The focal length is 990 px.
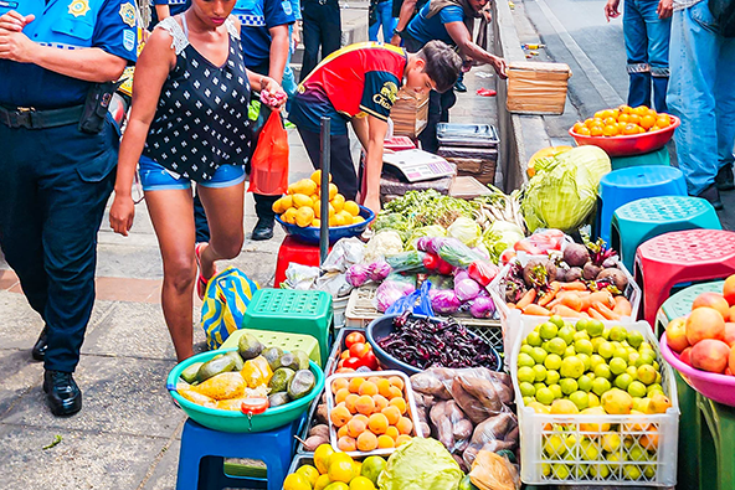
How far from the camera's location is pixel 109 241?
286 inches

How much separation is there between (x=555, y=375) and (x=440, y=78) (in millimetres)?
3740

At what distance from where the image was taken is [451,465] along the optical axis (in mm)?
3284

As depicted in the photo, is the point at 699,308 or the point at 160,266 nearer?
the point at 699,308

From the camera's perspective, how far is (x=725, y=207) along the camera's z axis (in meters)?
6.46

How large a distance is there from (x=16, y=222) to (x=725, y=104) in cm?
426

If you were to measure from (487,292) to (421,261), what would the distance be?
0.53 meters

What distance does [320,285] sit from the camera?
5.24 m

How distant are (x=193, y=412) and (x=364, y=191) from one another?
3.16 meters

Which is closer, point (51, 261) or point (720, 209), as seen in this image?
point (51, 261)

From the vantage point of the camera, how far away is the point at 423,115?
9.93 metres

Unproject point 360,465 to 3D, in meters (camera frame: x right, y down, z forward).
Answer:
(-0.02, 0.75, 3.44)

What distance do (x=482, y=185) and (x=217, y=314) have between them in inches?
136

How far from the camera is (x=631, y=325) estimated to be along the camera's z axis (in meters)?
3.63

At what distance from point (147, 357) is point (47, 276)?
83 centimetres

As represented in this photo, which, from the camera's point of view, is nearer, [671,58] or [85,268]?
[85,268]

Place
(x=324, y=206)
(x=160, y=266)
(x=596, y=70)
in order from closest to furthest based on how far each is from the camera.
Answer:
(x=324, y=206) < (x=160, y=266) < (x=596, y=70)

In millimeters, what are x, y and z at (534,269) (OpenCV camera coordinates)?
(747, 109, 4457)

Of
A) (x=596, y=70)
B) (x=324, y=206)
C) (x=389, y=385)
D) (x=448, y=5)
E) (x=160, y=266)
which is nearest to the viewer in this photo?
(x=389, y=385)

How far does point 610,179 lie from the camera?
5420 millimetres

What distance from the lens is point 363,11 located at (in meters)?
20.5

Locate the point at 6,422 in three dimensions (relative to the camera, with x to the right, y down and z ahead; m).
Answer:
(-1.63, 0.80, 4.50)

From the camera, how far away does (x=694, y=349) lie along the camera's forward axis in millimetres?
2908
